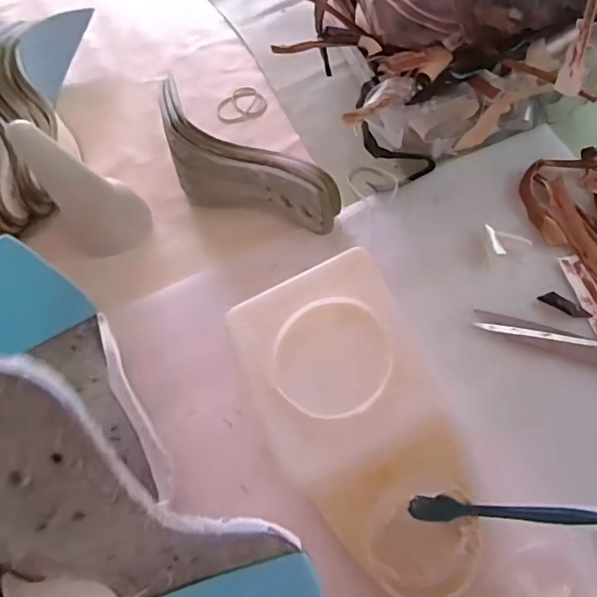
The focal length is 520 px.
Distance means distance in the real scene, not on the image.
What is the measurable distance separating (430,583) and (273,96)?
1.486ft

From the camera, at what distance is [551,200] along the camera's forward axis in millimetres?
418

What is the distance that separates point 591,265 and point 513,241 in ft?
0.216

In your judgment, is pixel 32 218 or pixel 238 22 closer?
pixel 32 218

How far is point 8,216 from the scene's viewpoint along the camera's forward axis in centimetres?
49.8

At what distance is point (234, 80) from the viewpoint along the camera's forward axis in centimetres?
56.4

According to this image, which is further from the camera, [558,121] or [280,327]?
[558,121]

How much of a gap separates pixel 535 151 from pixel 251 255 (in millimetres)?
278

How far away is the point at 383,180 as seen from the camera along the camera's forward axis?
0.466 meters

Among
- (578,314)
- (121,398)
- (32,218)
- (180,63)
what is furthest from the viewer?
(180,63)

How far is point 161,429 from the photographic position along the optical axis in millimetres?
414

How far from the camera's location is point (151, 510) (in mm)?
204

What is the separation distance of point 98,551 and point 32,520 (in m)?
0.043

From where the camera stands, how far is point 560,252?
40.2 cm

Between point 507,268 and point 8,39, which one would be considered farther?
point 8,39

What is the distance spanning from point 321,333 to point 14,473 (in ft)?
0.538

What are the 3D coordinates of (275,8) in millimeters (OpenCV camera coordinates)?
(-27, -354, 604)

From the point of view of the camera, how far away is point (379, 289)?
0.315 metres

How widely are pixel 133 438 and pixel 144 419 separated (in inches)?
0.53

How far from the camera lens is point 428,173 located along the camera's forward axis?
46.1cm

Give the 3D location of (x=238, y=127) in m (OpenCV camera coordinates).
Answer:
(-0.057, -0.178, 0.533)

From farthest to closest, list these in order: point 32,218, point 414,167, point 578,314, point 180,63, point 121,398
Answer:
point 180,63
point 32,218
point 414,167
point 121,398
point 578,314

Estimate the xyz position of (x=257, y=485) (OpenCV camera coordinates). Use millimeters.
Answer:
(-22, 123, 389)
